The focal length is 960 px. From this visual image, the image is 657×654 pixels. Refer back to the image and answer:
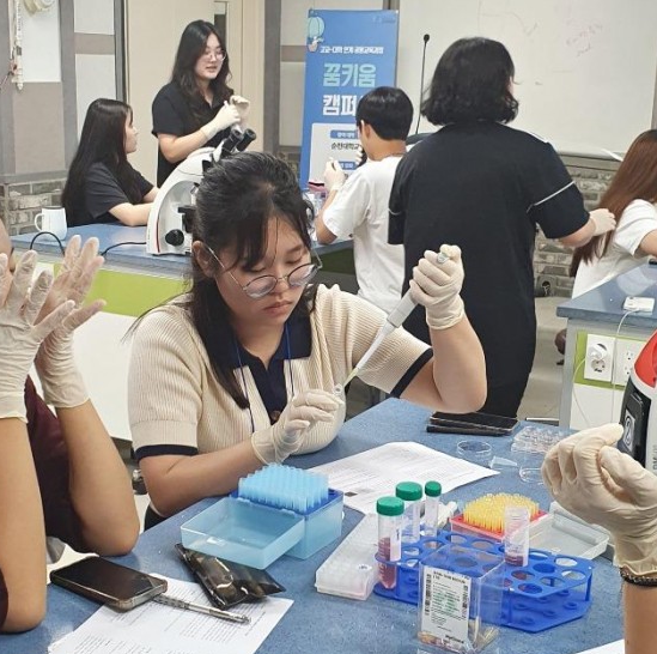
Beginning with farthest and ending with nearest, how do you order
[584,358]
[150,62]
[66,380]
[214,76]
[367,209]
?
[150,62] → [214,76] → [367,209] → [584,358] → [66,380]

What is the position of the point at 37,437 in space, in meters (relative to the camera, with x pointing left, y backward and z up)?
(0.45, -1.48, -0.17)

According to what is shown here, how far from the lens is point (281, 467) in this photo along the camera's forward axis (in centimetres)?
151

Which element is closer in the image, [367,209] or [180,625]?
[180,625]

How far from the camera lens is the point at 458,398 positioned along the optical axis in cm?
185

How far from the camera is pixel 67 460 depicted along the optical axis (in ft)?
4.88

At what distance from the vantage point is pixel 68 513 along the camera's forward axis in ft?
4.85

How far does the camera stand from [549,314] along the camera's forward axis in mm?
5765

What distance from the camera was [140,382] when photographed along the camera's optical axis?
5.30ft

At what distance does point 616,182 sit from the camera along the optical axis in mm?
3526

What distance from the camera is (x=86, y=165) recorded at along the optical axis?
3.75 meters

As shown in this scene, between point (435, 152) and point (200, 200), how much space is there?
1068 millimetres

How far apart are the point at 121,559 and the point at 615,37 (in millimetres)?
4968

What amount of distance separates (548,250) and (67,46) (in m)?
3.17

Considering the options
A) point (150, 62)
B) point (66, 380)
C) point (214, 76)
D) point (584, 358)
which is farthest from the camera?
point (150, 62)

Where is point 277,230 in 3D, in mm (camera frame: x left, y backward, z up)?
(87, -1620, 163)

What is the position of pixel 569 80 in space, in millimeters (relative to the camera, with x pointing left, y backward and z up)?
(-1424, -5709, 1458)

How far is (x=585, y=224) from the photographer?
2.66 meters

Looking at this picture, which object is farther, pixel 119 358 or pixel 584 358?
pixel 119 358

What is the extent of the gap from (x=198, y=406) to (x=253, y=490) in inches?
9.9

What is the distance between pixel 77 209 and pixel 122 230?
244 mm

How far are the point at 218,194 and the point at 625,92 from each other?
4.51m

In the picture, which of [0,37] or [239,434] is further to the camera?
[0,37]
